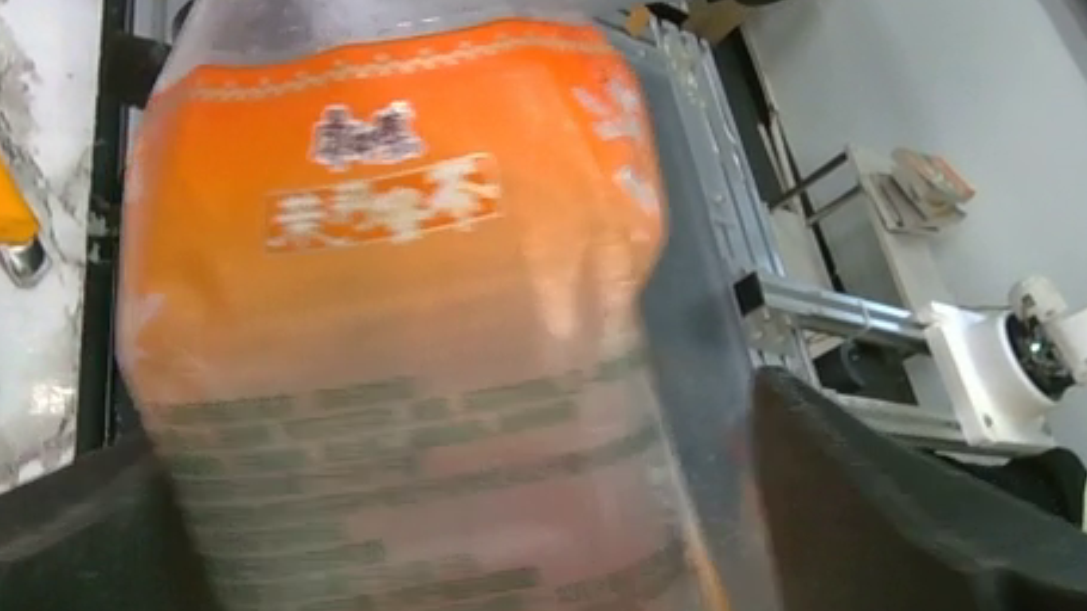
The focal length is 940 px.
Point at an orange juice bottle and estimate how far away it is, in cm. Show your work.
Pixel: (392, 196)
Edge pixels: (122, 303), (661, 226)
Size in pixels = sqrt((661 - 122)^2 + (303 - 226)^2) = 544 px
Physical size: about 5.9 cm
Distance = focal length * physical size / size in pixels = 940 * 5.9 / 544 = 10.2 cm
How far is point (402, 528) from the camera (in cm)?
9.9
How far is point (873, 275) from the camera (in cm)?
224.6
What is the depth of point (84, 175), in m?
0.497
